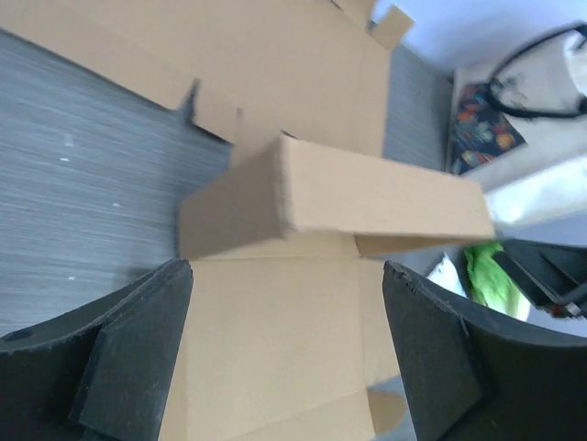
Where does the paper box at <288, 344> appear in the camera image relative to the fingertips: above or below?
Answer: In the camera image, the paper box at <288, 344> is below the fingertips.
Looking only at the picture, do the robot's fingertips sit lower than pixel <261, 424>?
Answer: No.
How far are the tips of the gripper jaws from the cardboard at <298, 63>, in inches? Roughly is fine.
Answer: 16 in in a straight line.
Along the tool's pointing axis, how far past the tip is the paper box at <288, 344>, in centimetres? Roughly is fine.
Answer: 8 cm or so.
